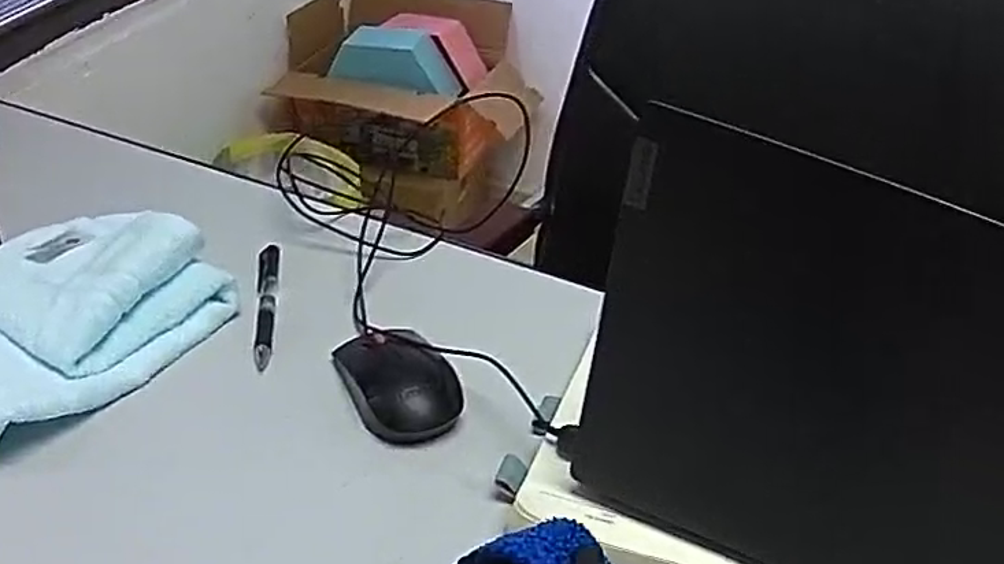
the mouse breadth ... 6 centimetres
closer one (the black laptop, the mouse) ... the black laptop
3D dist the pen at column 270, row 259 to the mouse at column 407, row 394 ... 20 centimetres
